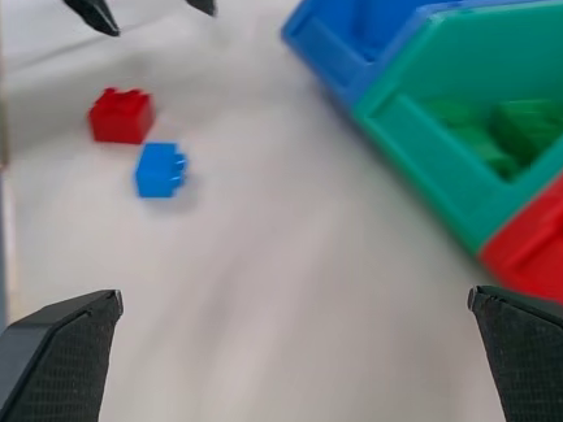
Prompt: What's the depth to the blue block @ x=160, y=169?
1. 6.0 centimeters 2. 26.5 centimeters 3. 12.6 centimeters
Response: 2

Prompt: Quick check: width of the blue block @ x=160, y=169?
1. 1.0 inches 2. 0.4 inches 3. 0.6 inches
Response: 1

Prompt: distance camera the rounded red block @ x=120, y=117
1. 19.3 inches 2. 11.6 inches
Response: 2

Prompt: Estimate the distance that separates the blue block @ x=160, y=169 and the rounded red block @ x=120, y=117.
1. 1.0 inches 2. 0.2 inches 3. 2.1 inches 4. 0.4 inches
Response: 3

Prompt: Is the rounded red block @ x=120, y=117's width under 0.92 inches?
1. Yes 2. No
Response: 2

